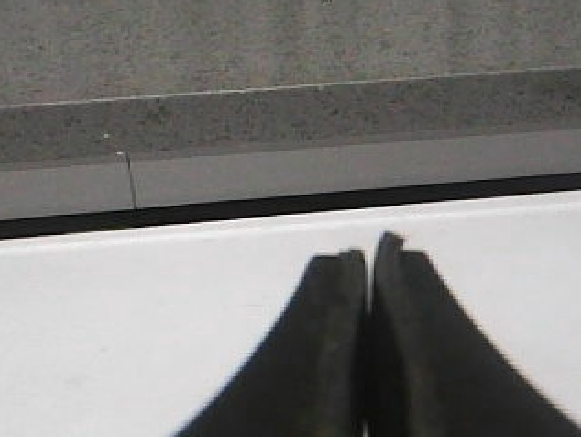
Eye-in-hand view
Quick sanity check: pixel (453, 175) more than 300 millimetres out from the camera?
Yes

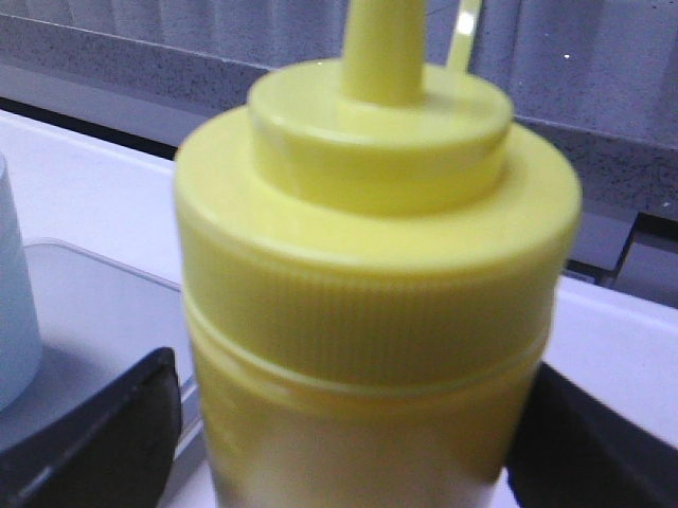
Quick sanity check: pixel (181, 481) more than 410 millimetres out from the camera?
No

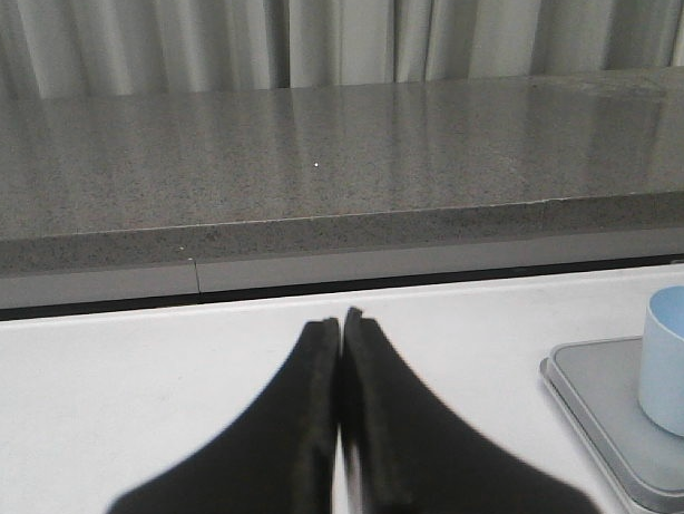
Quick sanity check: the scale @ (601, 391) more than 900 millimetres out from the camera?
No

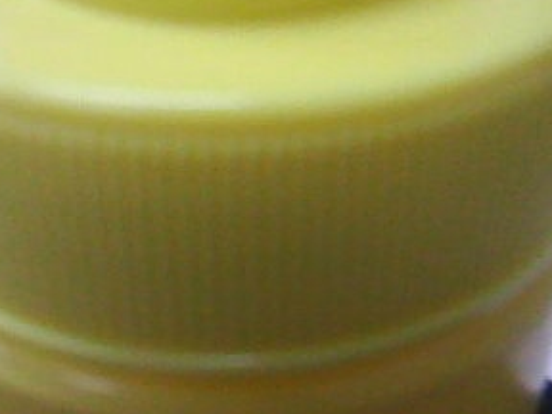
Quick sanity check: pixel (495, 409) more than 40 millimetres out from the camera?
Yes

